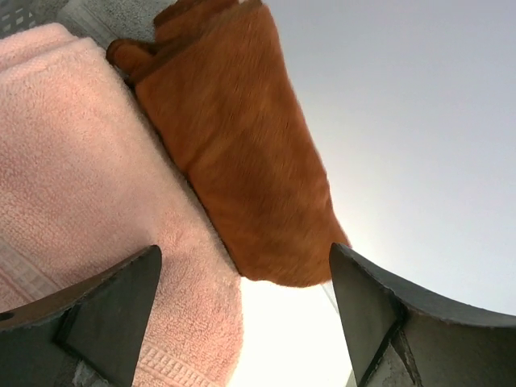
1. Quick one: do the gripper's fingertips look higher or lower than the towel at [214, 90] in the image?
The gripper's fingertips are lower in the image.
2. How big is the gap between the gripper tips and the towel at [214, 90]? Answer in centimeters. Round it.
Estimated at 7 cm.
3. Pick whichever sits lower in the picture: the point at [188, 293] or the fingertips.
The point at [188, 293] is lower in the picture.
